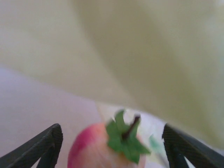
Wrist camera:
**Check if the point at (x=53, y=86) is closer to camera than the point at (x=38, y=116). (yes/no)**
No.

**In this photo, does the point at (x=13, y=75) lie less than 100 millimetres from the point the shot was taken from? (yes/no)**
No.

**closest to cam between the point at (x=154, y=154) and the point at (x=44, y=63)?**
point at (x=44, y=63)

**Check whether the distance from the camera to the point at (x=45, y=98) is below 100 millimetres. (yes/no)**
No.

